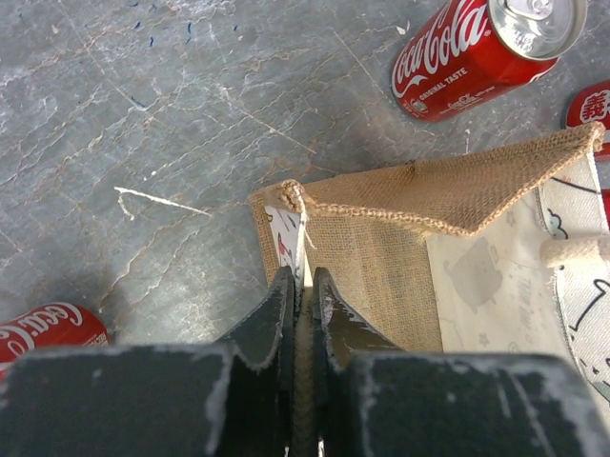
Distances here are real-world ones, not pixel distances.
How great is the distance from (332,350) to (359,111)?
0.239 m

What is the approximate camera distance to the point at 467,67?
0.649 ft

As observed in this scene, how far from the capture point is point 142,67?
10.01 inches

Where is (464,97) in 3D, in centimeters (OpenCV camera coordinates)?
(9.3, -7.9, 22.3)

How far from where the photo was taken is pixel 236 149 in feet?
0.881

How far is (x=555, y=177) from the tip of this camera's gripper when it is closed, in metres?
0.115

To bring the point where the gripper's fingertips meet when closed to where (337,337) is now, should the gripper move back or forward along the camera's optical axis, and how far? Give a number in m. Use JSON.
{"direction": "back", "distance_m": 0.066}

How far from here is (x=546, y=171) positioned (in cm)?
13.9

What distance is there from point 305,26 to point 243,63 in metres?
0.054

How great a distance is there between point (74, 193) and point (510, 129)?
33.5cm

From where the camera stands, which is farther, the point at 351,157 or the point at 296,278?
the point at 351,157

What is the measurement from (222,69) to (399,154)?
14.6 cm

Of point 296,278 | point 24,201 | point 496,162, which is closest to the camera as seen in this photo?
point 296,278

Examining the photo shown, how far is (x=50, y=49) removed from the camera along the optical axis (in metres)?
0.244

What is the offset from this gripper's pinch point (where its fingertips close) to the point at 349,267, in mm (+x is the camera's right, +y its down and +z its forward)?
(32, 11, 136)

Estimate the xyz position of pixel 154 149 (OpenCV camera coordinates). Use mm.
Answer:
(-109, -55, 259)

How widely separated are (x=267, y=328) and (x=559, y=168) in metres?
0.126

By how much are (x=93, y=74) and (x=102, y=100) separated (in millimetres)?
18

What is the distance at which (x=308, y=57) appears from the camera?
0.273 m

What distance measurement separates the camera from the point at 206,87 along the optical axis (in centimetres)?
26.2

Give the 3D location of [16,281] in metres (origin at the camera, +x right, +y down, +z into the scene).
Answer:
(-0.199, 0.036, 0.249)

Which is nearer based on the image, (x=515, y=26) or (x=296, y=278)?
(x=296, y=278)

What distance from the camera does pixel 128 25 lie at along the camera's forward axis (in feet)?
0.824

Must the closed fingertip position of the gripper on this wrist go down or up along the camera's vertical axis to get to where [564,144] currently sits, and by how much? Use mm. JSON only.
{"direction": "up", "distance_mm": 53}

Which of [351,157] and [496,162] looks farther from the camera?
[351,157]

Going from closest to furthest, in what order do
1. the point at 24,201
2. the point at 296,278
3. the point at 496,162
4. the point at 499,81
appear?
the point at 296,278 < the point at 496,162 < the point at 499,81 < the point at 24,201

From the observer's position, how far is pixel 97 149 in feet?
0.829
